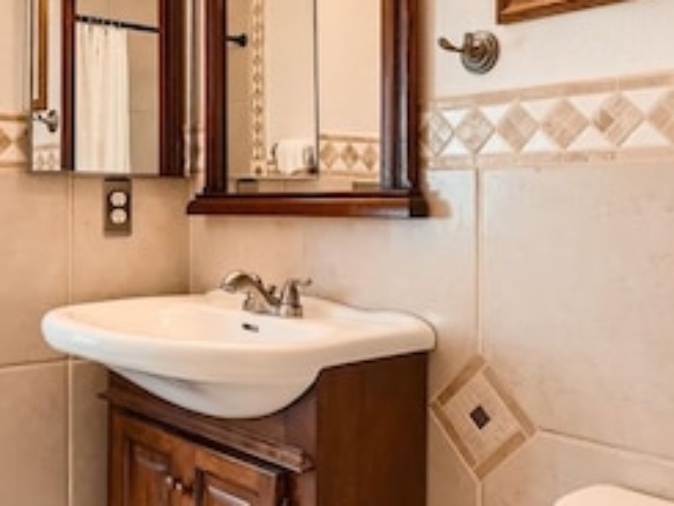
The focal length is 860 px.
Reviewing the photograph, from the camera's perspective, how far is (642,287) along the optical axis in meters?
1.30

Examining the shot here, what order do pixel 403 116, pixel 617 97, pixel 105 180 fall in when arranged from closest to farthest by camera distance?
pixel 617 97 → pixel 403 116 → pixel 105 180

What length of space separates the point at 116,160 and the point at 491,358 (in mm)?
908

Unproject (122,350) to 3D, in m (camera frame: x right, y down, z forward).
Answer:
(-0.35, 0.15, 1.34)

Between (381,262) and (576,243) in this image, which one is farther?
(381,262)

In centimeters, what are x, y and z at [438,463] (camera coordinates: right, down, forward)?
(17, 36, 155)

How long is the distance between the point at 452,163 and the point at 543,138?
173 mm

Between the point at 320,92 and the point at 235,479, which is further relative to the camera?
the point at 320,92

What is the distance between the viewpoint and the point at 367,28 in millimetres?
1611

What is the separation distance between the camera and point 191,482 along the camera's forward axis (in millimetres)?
1533

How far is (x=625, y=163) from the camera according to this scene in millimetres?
1305

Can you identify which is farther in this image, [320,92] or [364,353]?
[320,92]

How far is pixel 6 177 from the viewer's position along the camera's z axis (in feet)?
5.53

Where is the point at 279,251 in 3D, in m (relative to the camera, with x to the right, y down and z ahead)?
(-0.13, -0.01, 1.82)

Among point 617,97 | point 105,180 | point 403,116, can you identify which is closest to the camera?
point 617,97

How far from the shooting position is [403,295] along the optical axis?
160 cm

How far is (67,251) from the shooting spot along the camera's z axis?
1800 millimetres

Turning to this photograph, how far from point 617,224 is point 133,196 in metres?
1.06

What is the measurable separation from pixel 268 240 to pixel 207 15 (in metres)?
0.53

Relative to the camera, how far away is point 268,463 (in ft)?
4.60

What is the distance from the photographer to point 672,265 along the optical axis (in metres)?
1.27

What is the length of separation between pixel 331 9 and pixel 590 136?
1.95 ft

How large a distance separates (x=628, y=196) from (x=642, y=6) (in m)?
0.27
